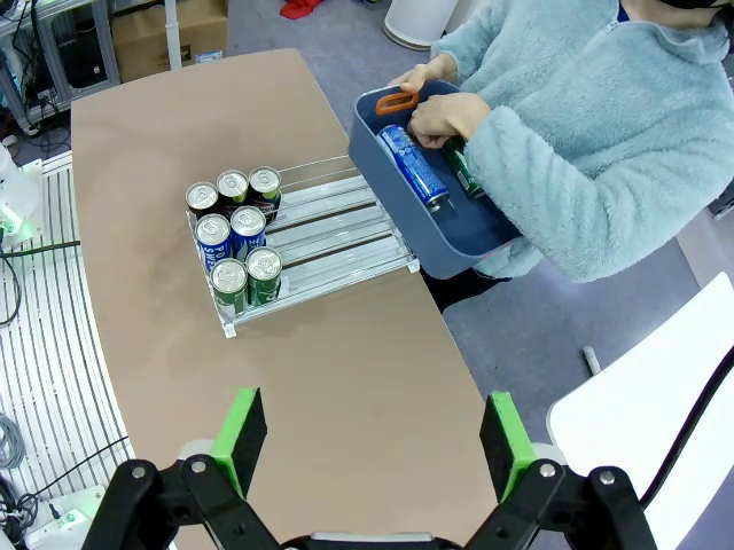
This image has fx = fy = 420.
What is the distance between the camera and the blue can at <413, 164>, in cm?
60 cm.
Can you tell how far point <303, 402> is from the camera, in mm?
650 mm.
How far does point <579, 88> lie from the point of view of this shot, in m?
0.47 m.
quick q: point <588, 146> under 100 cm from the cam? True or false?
True.
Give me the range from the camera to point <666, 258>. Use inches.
94 in.
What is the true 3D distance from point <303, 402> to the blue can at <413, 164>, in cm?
41 cm.
